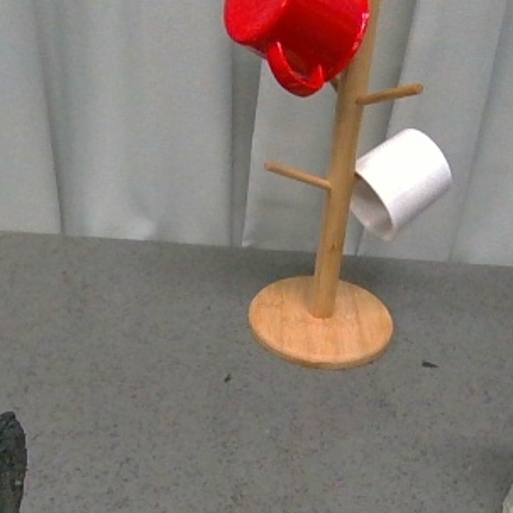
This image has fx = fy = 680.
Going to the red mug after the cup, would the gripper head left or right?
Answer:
Left.
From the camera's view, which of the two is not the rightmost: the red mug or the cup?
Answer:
The red mug.
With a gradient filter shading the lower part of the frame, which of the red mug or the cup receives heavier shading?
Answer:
The cup.
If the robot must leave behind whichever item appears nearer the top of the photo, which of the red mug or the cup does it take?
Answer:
The cup.
